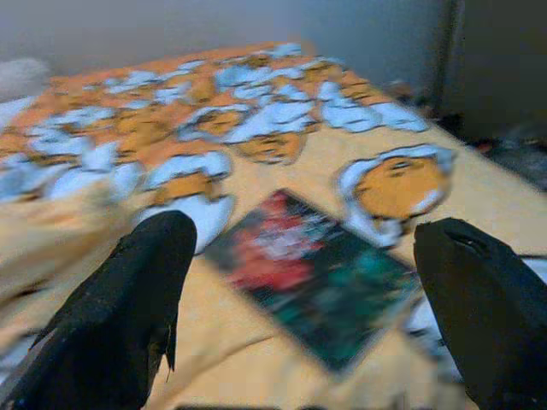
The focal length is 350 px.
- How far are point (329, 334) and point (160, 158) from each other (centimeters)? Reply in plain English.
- Point (329, 334) and point (160, 158) are 41.9 cm apart.
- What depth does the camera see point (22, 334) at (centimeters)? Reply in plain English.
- Along the camera's viewing axis, point (22, 334) is 30.0 cm out.
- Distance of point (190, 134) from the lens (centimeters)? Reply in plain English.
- The distance from the camera to point (190, 134) is 66.7 cm.
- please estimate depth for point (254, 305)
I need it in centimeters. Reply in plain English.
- In this image, the depth of point (254, 305) is roughly 34.4 cm.
